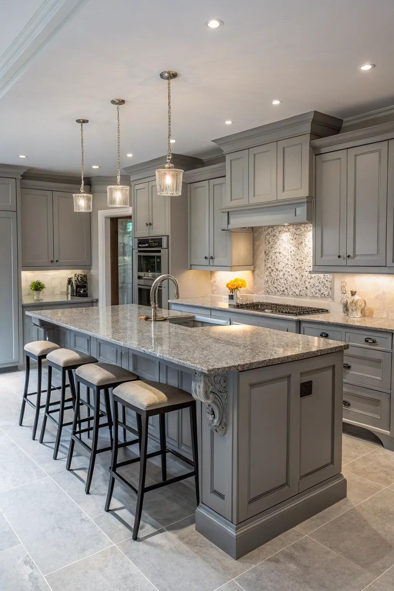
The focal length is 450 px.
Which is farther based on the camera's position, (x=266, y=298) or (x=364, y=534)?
(x=266, y=298)

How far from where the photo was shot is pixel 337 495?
8.92ft

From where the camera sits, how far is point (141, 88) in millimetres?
3252

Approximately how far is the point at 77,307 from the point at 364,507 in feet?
16.6

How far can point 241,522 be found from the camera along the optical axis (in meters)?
2.22

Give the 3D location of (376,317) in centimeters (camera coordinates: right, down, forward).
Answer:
(160, 19, 400)

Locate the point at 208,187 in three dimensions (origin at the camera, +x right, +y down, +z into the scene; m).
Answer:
(0.14, -1.28, 5.34)

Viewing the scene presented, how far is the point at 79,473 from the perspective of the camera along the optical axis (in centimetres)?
308

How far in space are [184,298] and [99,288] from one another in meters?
1.80

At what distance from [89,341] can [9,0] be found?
2504mm

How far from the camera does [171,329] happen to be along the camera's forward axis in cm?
317

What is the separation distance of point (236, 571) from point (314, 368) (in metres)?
1.09

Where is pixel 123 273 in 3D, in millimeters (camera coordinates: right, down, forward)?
(-1144, -339, 7000)

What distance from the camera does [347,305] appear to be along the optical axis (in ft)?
13.3

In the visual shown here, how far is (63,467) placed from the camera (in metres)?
3.17

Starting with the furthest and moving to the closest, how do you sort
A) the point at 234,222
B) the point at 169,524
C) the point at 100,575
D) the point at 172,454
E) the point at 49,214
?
the point at 49,214
the point at 234,222
the point at 172,454
the point at 169,524
the point at 100,575

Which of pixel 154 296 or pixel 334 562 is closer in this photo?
pixel 334 562

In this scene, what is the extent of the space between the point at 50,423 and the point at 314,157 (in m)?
3.38

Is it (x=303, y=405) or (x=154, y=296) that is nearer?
(x=303, y=405)

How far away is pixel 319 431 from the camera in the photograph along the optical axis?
102 inches

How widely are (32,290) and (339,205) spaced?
462cm

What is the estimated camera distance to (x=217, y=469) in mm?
2285

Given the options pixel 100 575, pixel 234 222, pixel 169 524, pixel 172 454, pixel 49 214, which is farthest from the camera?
pixel 49 214
